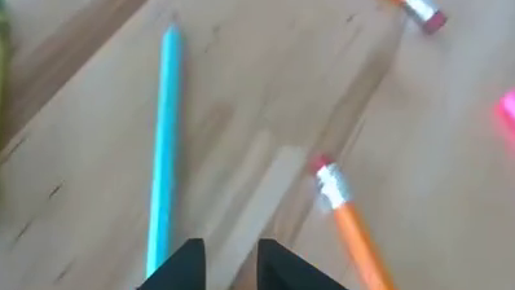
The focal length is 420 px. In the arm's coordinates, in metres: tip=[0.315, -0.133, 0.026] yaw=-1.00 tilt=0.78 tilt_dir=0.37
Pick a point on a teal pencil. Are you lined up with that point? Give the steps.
Teal pencil: pixel (161, 219)
Spot straight below the gripper: (212, 282)
Gap right in the picture ≈ -0.018 m
Gap up in the picture ≈ 0.019 m
Picture right, in the arm's axes = (cos(yaw), sin(yaw)) = (cos(-1.00), sin(-1.00)) = (0.540, -0.841)
Picture up, in the arm's axes = (-sin(yaw), cos(yaw)) = (0.841, 0.540)
Move = gap right × picture right + gap up × picture up = -0.018 × (0.540, -0.841) + 0.019 × (0.841, 0.540) = (0.006, 0.025) m
New position = tip + move = (0.315, -0.133) + (0.006, 0.025) = (0.321, -0.108) m
Distance to move = √(0.006² + 0.025²) = 0.026 m
Lined up (within 0.02 m)? 0.026 ≥ 0.02, so no
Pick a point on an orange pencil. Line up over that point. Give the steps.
Orange pencil: pixel (373, 273)
Spot straight below the gripper: (212, 282)
Gap right in the picture ≈ 0.055 m
Gap up in the picture ≈ 0.003 m
Picture right, in the arm's axes = (cos(yaw), sin(yaw)) = (cos(-1.00), sin(-1.00)) = (0.540, -0.841)
Picture up, in the arm's axes = (-sin(yaw), cos(yaw)) = (0.841, 0.540)
Move = gap right × picture right + gap up × picture up = 0.055 × (0.540, -0.841) + 0.003 × (0.841, 0.540) = (0.032, -0.045) m
New position = tip + move = (0.315, -0.133) + (0.032, -0.045) = (0.347, -0.178) m
Distance to move = √(0.032² + (-0.045)²) = 0.055 m
Lined up to begin with (within 0.02 m)? 0.055 ≥ 0.02, so no
